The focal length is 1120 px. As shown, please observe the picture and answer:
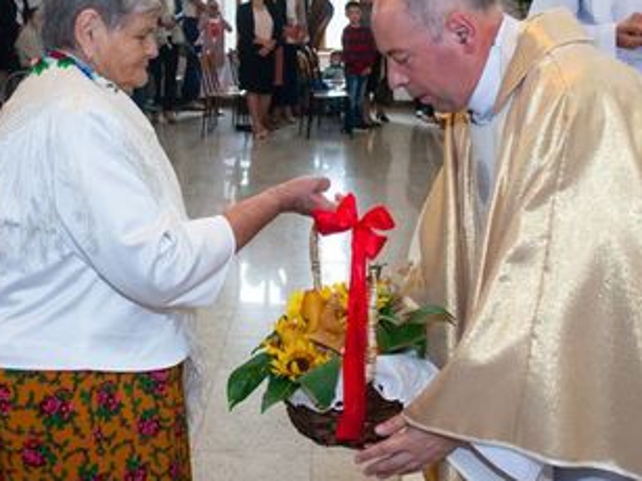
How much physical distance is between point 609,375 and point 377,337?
530 mm

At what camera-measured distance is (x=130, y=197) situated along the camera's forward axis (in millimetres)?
1959

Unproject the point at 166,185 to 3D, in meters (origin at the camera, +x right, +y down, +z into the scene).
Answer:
(-0.29, -0.11, 2.12)

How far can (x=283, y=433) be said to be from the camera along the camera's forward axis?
4.26 m

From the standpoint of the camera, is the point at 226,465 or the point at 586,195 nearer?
the point at 586,195

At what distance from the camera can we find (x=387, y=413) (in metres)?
2.04

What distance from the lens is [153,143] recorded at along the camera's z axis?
84.7 inches

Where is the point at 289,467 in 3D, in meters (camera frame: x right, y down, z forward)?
(-0.11, 0.79, 3.98)

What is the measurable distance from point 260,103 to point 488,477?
1081 centimetres

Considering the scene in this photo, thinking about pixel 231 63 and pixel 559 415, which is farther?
pixel 231 63

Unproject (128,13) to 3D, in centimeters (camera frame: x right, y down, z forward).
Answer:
(-36, -43, 209)

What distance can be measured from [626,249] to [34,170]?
102 cm

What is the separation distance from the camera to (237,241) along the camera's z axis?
7.01ft

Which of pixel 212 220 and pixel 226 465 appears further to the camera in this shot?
pixel 226 465

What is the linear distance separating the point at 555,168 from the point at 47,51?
103cm

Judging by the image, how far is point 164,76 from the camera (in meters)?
13.8

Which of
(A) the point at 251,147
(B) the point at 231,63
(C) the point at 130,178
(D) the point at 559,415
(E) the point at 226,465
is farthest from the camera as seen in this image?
(B) the point at 231,63

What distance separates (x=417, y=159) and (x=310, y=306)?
28.4ft

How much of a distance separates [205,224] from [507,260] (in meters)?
0.62

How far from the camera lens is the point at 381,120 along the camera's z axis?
44.6 ft

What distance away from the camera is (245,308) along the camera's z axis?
583cm

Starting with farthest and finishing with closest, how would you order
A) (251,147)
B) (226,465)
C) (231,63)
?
(231,63), (251,147), (226,465)

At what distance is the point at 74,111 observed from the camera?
6.48 feet
